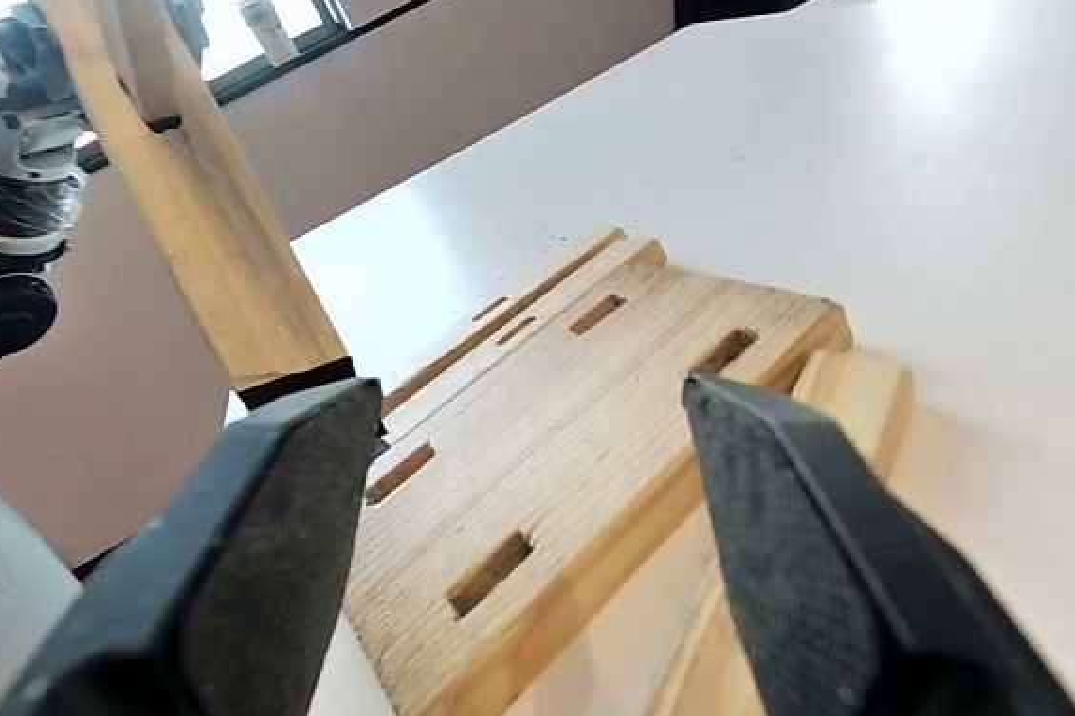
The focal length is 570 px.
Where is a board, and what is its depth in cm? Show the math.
Pixel: (539, 476)
Edges: (364, 647), (711, 277)
Size in the image = sqrt((711 - 364)^2 + (647 - 277)^2) = 507 px
Actual size: about 20.9 cm
Distance = focal length * actual size / size in the image = 570 * 20.9 / 507 = 23.5 cm
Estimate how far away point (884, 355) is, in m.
0.239
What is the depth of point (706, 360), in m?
0.234
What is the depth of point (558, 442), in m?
0.232
